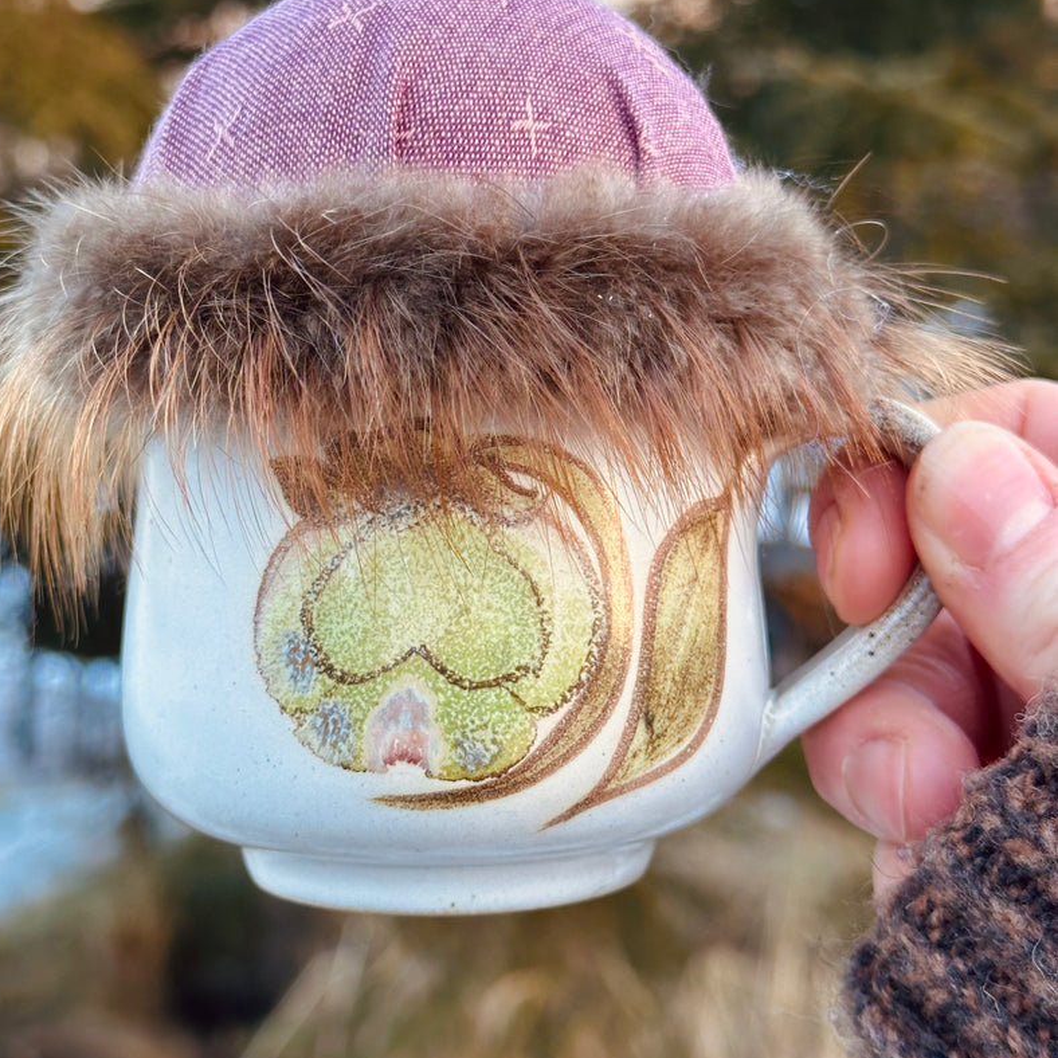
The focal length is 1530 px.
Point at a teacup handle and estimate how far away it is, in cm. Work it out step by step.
Position in the image: (857, 639)
Edge pixels: (763, 761), (935, 423)
Size in the image = √((935 - 763)² + (761 - 423)²) = 379 px
True size ≈ 5.3 cm
Distance from the camera = focal length × true size / size in the image = 1530 × 5.3 / 379 = 21.4 cm
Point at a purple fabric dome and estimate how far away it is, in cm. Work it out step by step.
Position in the image: (435, 86)
Edge pixels: (173, 95), (690, 86)
Size in the image = √((690 - 173)² + (95 - 86)²) = 517 px
True size ≈ 6.3 cm
Distance from the camera = focal length × true size / size in the image = 1530 × 6.3 / 517 = 18.6 cm
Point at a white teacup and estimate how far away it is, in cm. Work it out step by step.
Position in the image: (465, 673)
Edge pixels: (124, 692), (923, 627)
Size in the image = √((923 - 124)² + (692 - 627)²) = 802 px
True size ≈ 9.7 cm
Distance from the camera = focal length × true size / size in the image = 1530 × 9.7 / 802 = 18.5 cm
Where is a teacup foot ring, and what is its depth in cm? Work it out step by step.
Position in the image: (447, 881)
Edge pixels: (254, 881), (641, 874)
Size in the image = √((641 - 254)² + (881 - 874)²) = 387 px
True size ≈ 5.1 cm
Distance from the camera = focal length × true size / size in the image = 1530 × 5.1 / 387 = 20.2 cm
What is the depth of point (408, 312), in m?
0.173
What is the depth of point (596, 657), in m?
0.183
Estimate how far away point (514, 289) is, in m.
0.175
